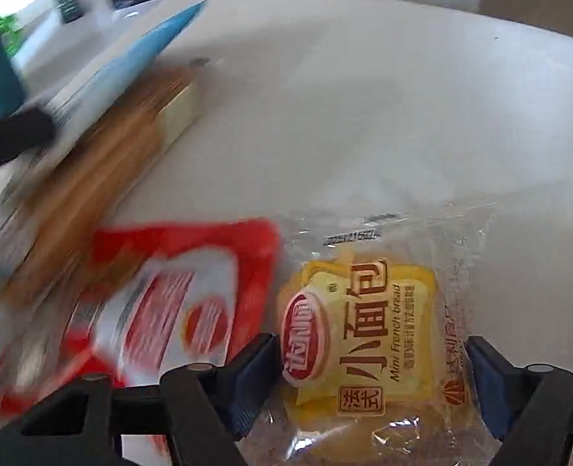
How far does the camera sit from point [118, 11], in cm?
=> 61.8
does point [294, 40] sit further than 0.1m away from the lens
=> Yes
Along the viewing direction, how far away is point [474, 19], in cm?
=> 29.8
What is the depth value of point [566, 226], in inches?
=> 7.5
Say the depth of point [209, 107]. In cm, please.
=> 26.5
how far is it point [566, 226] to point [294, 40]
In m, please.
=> 0.204
